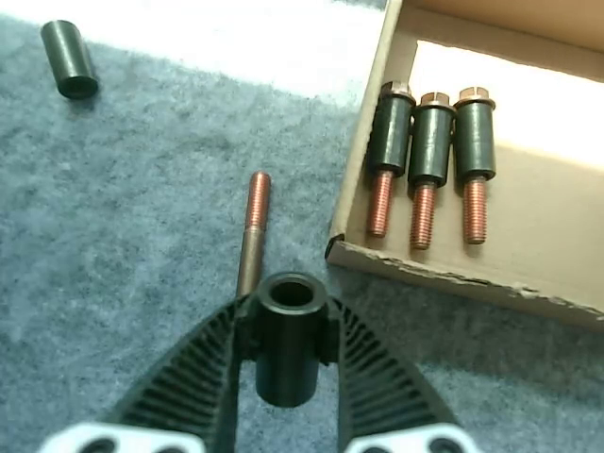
[INFO] longest extent of the loose sleeve at (69, 58) (cm): 3.7
[INFO] the loose sleeve at (69, 58) physical width (cm): 1.9
[INFO] the loose sleeve at (69, 58) to the loose bolt at (252, 233) dist (cm): 11.9
